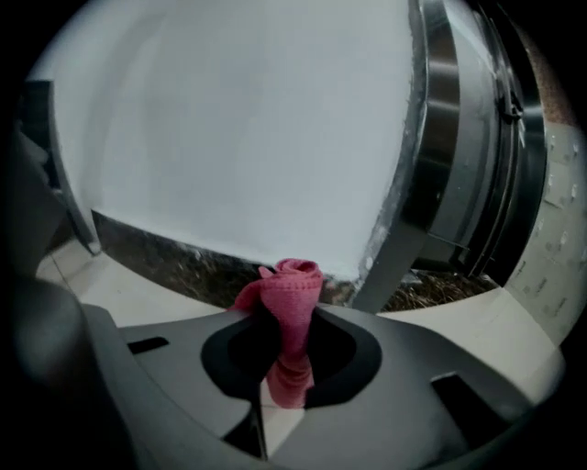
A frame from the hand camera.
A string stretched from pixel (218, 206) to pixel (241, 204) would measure 3.4 centimeters.
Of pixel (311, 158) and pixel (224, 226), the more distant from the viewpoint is pixel (224, 226).
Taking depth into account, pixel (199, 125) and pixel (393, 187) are 27.4 centimeters apart.
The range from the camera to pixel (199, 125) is 13.0 centimeters.
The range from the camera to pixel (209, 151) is 14.5 centimeters.
